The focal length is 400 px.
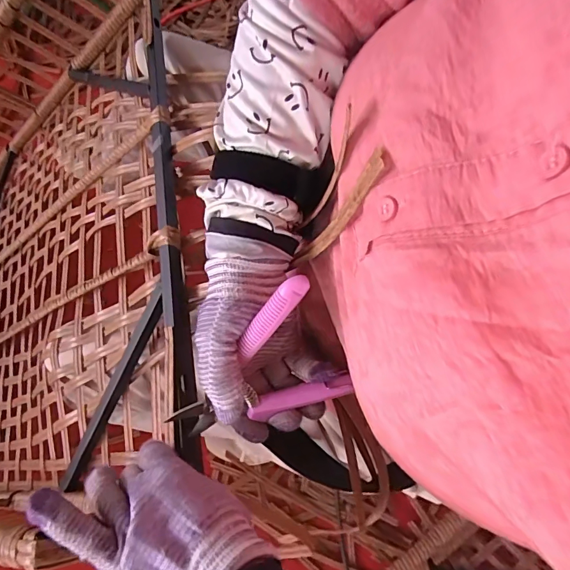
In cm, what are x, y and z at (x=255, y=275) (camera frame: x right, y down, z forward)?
(-2.2, -0.6, 26.3)

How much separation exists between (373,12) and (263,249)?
14.7cm

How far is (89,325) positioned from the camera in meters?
0.43

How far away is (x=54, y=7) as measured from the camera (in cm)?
50.2

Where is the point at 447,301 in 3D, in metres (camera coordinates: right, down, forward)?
(0.058, 0.006, 0.166)

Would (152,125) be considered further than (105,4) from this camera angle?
No

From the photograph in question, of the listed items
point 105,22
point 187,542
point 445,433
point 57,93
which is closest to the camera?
point 445,433

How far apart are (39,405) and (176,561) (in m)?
0.35

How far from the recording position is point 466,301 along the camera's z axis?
6.48 inches

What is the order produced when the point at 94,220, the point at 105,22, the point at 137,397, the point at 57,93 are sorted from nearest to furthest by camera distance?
the point at 137,397 → the point at 94,220 → the point at 105,22 → the point at 57,93

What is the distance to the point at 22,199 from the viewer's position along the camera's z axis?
0.66 m

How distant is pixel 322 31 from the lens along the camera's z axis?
246mm

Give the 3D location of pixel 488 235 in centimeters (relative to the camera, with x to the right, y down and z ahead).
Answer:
(7.4, -1.9, 17.3)

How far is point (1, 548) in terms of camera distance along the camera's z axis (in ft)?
0.70

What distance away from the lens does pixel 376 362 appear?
0.21m

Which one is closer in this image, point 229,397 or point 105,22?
point 229,397

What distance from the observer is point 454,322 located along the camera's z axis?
16.3 centimetres

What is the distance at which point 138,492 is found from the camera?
224 mm

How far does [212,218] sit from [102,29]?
0.46m

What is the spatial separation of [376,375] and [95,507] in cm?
17.9

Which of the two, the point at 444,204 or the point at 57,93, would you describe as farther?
the point at 57,93

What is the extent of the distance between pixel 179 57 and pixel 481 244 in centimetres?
44.8

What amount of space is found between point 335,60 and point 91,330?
1.166ft
